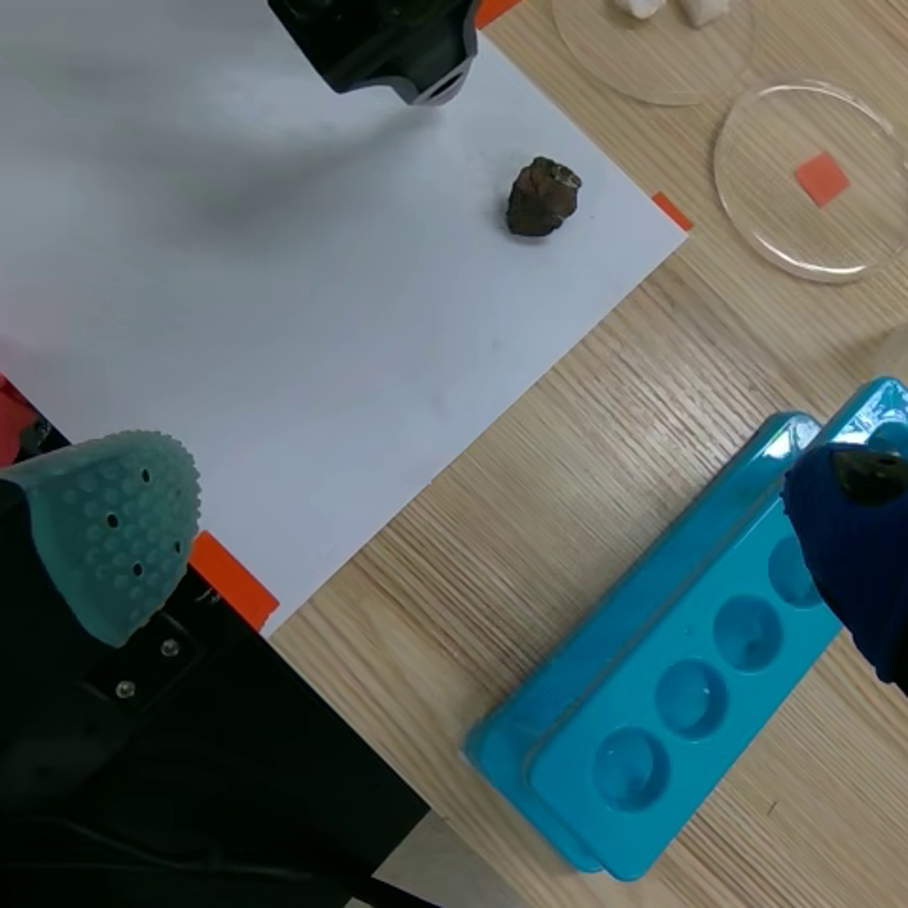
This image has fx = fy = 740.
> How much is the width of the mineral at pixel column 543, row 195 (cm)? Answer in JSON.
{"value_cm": 2.4}
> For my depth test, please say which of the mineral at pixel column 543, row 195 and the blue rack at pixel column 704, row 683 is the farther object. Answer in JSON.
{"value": "mineral"}
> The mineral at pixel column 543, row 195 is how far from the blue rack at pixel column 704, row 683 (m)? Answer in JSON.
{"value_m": 0.173}
